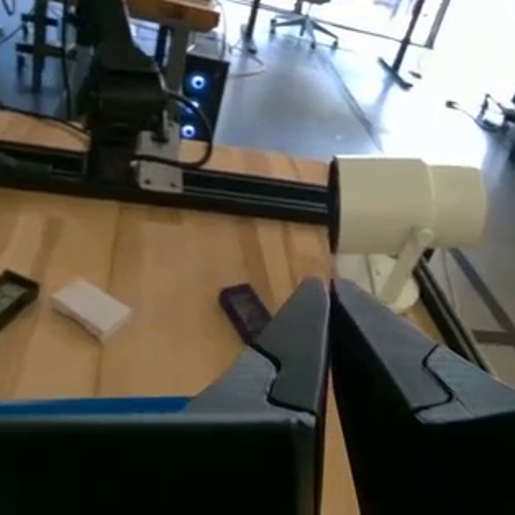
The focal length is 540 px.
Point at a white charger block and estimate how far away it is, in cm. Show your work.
Position in the image: (84, 302)
Edge pixels: (79, 324), (103, 290)
Size in pixels = sqrt((103 - 79)**2 + (324 - 290)**2) = 42 px
True size ~ 3.7 cm
Depth = focal length * true size / size in pixels = 540 * 3.7 / 42 = 47.6 cm
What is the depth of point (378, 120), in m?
3.620
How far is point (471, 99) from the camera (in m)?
4.478
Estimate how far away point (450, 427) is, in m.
0.051
